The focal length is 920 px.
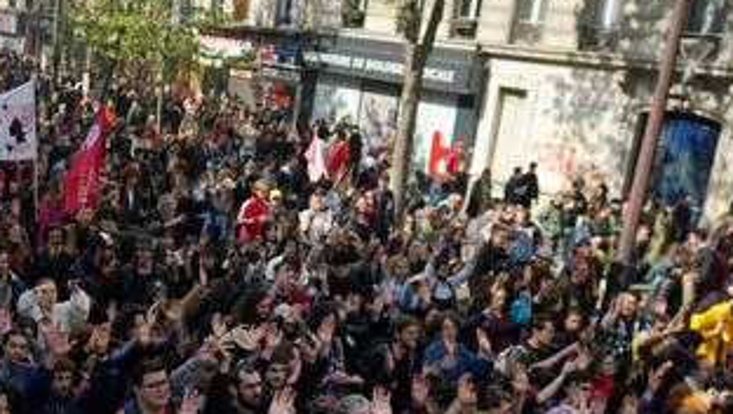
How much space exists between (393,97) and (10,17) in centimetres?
2987

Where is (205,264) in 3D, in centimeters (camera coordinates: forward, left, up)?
(886, 158, -56)

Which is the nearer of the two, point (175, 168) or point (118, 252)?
point (118, 252)

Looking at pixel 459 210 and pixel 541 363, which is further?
pixel 459 210

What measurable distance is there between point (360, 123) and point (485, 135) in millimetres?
5371

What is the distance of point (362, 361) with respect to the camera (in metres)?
7.56

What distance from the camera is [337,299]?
851cm

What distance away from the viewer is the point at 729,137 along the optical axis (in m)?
20.3

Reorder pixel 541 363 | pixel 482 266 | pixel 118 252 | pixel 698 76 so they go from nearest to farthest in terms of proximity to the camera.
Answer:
pixel 541 363 → pixel 118 252 → pixel 482 266 → pixel 698 76

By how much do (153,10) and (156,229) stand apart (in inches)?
639

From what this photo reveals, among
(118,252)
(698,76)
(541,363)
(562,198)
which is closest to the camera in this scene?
(541,363)

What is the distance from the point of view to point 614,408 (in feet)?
24.4

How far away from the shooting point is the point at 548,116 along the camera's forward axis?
2352 centimetres

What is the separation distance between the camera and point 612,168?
22057mm

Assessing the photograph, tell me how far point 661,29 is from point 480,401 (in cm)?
1619

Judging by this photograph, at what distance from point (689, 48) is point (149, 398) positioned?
61.0 ft

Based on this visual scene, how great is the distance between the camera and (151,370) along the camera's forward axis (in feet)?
16.0

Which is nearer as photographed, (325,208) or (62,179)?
(62,179)

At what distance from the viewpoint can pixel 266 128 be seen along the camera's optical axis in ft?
76.9

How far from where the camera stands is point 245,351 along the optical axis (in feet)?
21.1

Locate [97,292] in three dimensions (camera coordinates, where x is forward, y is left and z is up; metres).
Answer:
(8.04, 2.42, -0.77)

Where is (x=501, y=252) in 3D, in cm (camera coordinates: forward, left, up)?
(1175, -166, -59)

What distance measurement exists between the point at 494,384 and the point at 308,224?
20.6 ft
